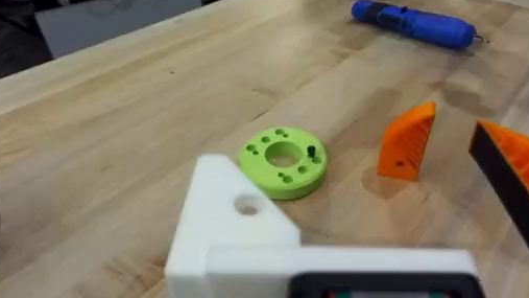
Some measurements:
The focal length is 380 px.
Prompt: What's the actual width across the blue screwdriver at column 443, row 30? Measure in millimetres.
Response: About 42 millimetres.

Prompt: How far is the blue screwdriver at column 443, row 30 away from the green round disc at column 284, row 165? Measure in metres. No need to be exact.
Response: About 0.36 metres.

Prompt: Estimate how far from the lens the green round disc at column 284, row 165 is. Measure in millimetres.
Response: About 395 millimetres.

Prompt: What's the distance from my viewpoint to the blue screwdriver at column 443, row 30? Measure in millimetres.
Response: About 588 millimetres.

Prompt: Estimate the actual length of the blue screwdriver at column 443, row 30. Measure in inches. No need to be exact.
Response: About 8 inches.

